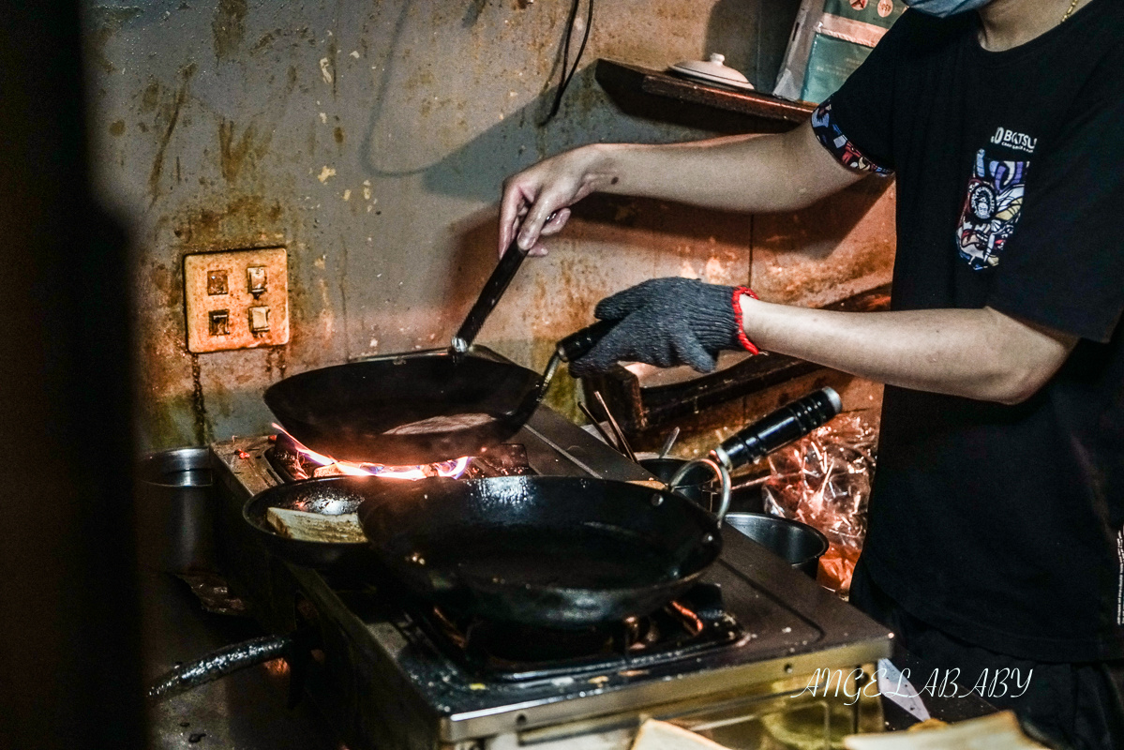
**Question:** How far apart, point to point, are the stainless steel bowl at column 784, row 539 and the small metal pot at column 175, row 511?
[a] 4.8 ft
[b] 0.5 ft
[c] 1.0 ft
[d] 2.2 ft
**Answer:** d

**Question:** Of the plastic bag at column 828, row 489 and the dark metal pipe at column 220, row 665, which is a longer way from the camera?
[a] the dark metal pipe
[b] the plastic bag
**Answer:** b

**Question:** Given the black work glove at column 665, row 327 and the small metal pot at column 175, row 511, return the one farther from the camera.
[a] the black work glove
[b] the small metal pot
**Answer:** b

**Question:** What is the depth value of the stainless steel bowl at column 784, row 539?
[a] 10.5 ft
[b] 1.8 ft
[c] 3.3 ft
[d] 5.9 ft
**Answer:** d

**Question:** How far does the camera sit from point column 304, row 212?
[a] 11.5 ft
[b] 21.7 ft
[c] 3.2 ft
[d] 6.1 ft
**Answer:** d

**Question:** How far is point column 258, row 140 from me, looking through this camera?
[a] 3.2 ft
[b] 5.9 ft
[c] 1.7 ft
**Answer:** b

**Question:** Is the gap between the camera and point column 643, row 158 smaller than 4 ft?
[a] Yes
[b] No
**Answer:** b

